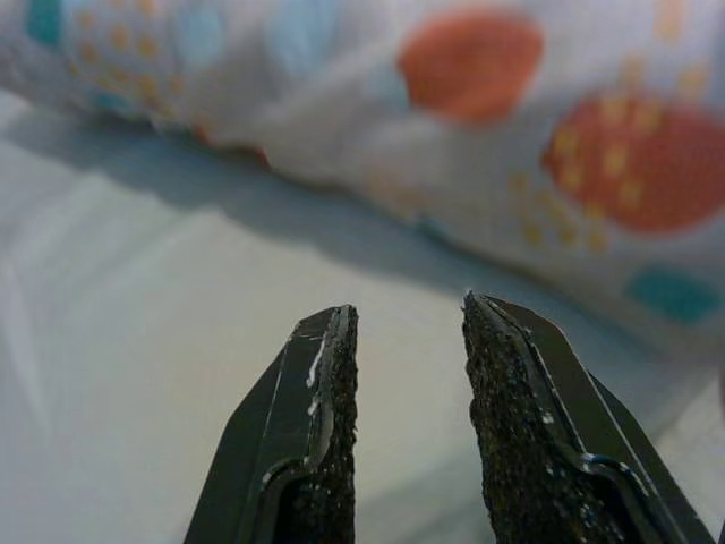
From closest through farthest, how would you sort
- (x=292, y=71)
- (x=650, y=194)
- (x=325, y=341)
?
(x=325, y=341)
(x=650, y=194)
(x=292, y=71)

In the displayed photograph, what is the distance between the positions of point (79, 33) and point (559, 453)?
0.36 meters

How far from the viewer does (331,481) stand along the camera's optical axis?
0.07 m

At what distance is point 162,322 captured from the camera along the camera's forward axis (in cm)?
28.7

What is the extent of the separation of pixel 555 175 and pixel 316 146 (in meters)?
0.13

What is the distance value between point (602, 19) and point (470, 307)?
5.45 inches

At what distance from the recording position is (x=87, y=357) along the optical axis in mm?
280

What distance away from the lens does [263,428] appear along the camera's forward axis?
0.220 ft

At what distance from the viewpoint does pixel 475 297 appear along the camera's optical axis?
0.342 feet

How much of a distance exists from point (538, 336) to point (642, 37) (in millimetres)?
151

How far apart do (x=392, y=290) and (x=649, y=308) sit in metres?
0.13

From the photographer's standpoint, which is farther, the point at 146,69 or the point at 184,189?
the point at 184,189

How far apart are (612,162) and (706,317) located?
78mm

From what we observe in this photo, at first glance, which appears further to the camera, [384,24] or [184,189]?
[184,189]

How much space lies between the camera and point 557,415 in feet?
0.21

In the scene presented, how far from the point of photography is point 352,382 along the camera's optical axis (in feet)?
0.31

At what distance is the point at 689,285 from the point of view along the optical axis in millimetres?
185

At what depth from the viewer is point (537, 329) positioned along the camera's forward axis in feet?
0.26

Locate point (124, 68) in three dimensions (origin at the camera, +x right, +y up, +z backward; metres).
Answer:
(-0.153, 0.131, -0.294)

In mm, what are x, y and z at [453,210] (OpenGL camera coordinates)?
(46, 32, -239)

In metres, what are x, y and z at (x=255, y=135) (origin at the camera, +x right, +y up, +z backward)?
(-0.066, 0.083, -0.280)

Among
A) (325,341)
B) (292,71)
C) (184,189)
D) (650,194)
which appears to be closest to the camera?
(325,341)

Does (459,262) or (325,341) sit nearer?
(325,341)
